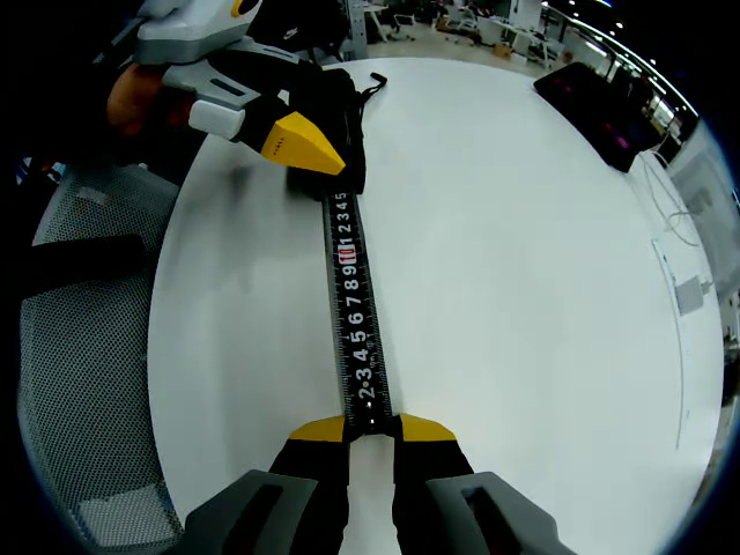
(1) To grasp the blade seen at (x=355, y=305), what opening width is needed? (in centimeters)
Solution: around 2.0 cm
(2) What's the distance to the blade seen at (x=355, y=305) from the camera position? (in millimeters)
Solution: around 126 mm
